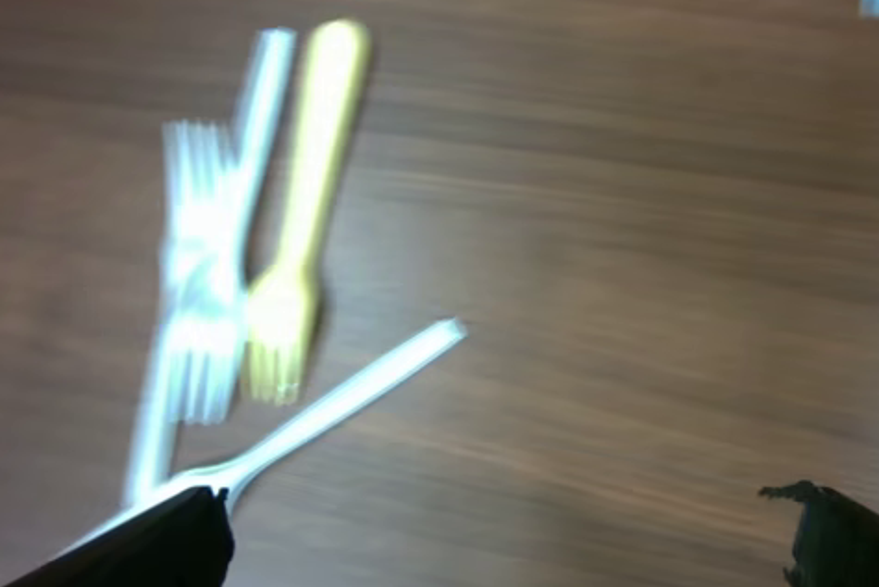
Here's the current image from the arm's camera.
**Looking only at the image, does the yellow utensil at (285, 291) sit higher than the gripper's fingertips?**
yes

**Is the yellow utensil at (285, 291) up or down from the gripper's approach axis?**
down

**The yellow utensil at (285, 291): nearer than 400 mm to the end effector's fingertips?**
yes

